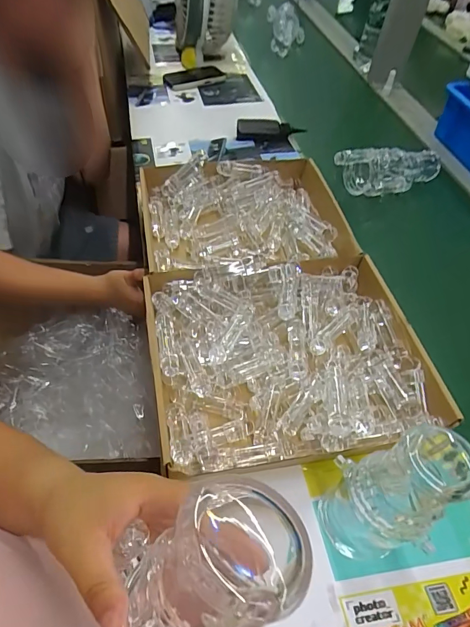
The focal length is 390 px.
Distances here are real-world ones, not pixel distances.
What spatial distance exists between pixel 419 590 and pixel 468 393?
64.9cm

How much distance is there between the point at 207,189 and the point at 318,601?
0.629m

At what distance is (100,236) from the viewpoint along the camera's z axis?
1.094 metres

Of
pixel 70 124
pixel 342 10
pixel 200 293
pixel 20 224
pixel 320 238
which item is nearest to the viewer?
pixel 200 293

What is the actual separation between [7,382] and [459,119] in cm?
103.0

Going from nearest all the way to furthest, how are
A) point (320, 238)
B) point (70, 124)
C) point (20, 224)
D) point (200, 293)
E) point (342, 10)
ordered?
point (200, 293)
point (320, 238)
point (20, 224)
point (70, 124)
point (342, 10)

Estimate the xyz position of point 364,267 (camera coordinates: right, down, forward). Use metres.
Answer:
(0.181, -0.054, 0.588)

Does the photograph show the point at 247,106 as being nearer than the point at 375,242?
No

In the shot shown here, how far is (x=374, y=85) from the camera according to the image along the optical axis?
47.47 inches

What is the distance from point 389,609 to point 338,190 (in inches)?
29.79

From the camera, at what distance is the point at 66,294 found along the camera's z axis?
637 millimetres

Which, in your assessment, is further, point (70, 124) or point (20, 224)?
point (70, 124)

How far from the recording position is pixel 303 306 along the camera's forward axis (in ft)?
1.748

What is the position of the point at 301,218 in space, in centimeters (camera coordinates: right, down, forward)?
(10.2, -14.1, 67.2)

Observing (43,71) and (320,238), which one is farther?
(43,71)

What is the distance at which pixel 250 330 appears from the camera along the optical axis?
48.9cm

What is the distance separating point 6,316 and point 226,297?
50.7 centimetres

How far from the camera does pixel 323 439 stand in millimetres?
399

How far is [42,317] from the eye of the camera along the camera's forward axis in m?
0.778

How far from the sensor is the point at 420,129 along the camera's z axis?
1.277 meters

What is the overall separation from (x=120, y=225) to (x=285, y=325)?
2.450 ft

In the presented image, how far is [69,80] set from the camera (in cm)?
91.0

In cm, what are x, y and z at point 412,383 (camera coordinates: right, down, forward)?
(20.3, 8.9, 45.3)
